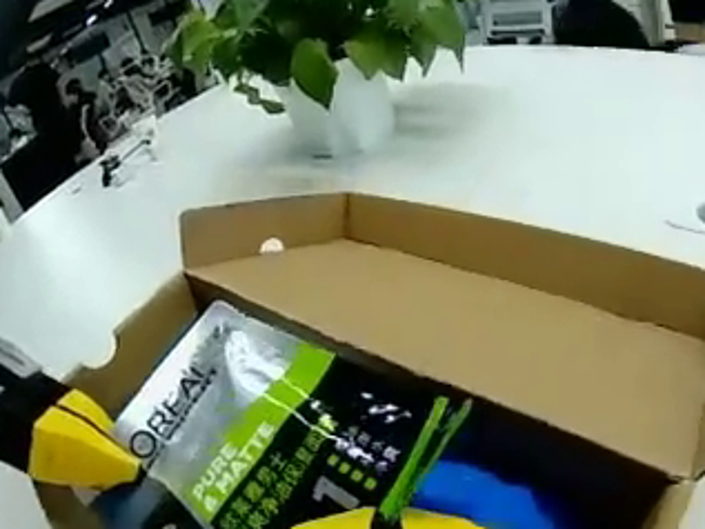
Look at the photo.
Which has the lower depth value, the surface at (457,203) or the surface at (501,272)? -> the surface at (501,272)
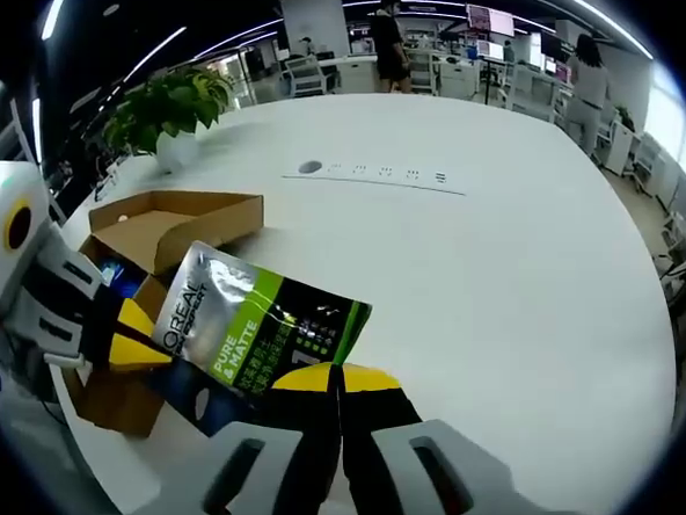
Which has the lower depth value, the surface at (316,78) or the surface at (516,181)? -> the surface at (516,181)
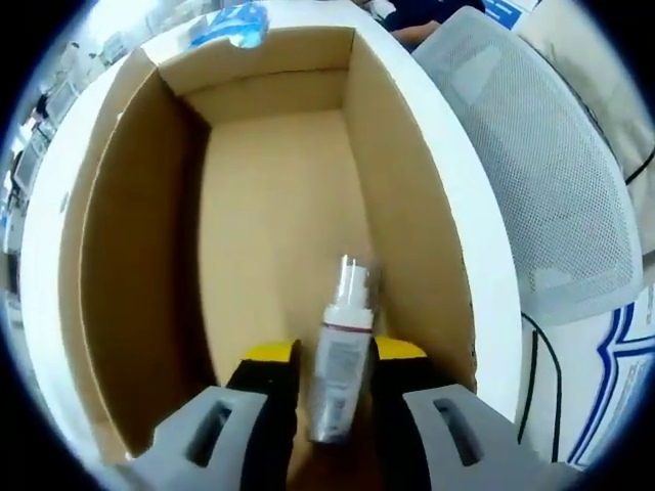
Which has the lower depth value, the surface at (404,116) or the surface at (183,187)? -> the surface at (404,116)
